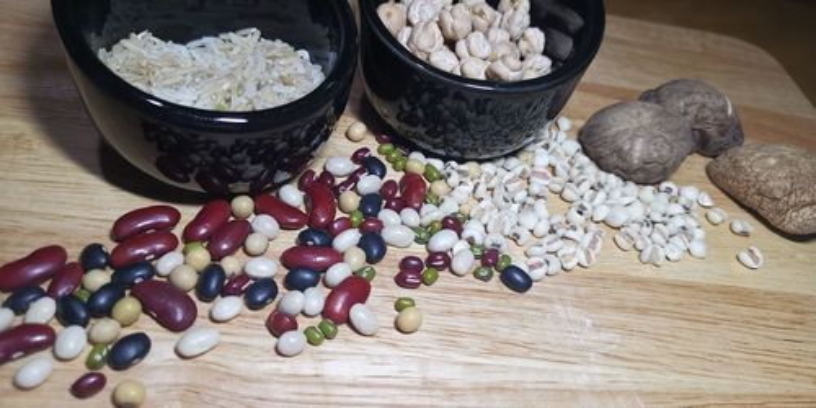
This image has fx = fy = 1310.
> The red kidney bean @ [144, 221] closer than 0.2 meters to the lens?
No
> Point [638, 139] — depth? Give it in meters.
Roughly 0.342 meters
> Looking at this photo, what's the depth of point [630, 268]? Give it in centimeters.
Roughly 32.5 centimeters
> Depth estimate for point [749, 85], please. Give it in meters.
Roughly 0.399 meters
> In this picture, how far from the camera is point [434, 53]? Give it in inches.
Roughly 12.7 inches
